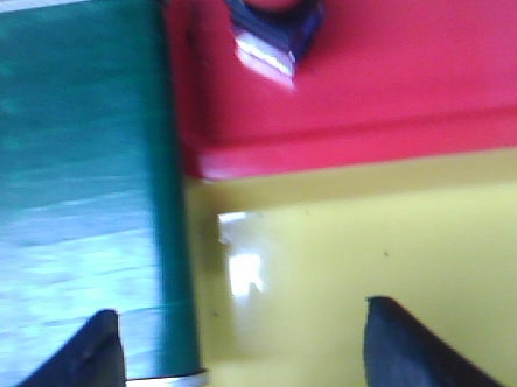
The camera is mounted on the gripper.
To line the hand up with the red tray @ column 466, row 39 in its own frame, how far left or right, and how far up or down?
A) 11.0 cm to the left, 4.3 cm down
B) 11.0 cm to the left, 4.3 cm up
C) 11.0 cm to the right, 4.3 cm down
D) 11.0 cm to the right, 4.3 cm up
D
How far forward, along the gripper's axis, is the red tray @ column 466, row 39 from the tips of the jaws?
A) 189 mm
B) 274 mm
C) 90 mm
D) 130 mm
A
